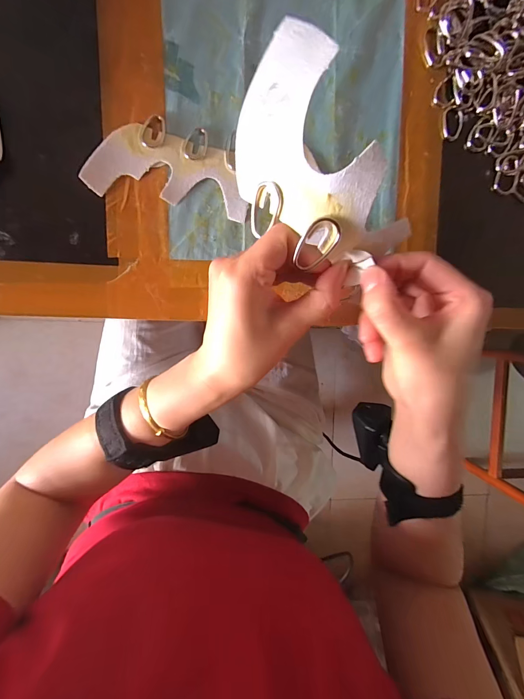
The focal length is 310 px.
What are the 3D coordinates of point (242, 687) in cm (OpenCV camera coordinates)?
(-0.9, 16.5, 15.3)

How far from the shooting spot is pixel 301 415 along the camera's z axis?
1.529ft

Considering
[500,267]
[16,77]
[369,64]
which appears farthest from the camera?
[500,267]

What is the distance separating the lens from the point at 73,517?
0.275 m

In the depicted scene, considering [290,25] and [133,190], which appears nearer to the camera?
[290,25]

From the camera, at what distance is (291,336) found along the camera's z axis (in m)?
0.201

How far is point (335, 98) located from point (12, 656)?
0.429m

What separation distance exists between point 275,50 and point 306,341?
365mm

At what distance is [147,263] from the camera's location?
0.268 meters

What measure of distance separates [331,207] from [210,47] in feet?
0.696

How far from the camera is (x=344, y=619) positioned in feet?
0.735

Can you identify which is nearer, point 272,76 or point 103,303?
point 272,76

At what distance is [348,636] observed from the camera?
0.690 ft

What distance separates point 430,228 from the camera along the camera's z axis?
0.952ft

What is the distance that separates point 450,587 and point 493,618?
3.729 ft

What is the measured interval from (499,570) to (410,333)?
1.558 metres

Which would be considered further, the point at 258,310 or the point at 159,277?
the point at 159,277

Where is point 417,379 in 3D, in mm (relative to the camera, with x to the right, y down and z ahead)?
(96, 18, 193)

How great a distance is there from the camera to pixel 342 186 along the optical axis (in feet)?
0.540

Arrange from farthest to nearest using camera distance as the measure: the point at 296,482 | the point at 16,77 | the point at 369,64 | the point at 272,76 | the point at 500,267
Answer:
1. the point at 500,267
2. the point at 296,482
3. the point at 369,64
4. the point at 16,77
5. the point at 272,76

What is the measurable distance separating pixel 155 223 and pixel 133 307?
2.91 inches

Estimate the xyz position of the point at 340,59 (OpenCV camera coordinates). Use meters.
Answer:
(0.067, -0.248, 0.267)

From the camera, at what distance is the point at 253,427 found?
1.349ft
